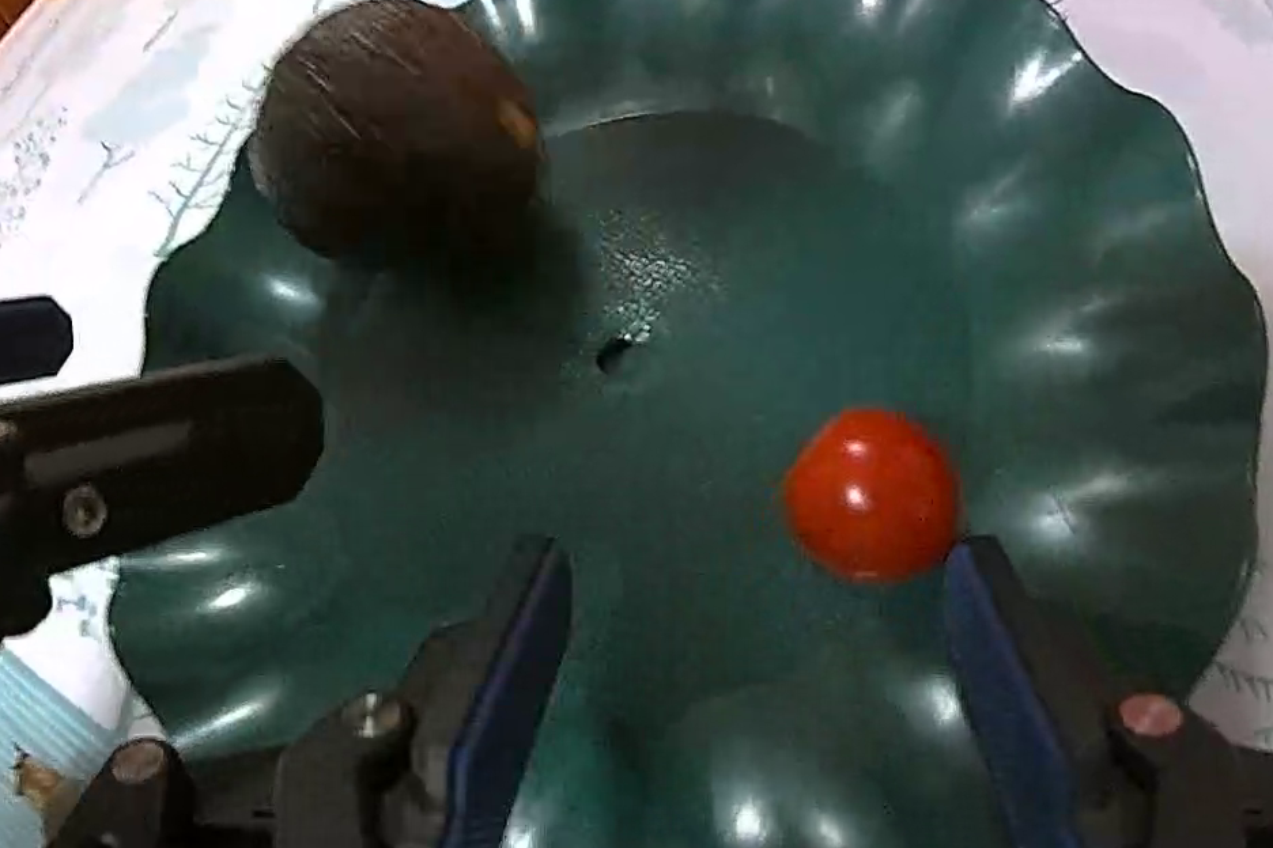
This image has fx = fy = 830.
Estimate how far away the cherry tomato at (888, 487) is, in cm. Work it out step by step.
Actual size ~ 2.6 cm
Endpoints: (815, 561), (936, 440)
Size in pixels = sqrt((936 - 815)**2 + (561 - 440)**2) = 171 px
Distance = focal length * actual size / size in pixels = 830 * 2.6 / 171 = 12.6 cm
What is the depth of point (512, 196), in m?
0.15
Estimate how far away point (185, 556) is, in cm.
14.0
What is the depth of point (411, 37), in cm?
14.7
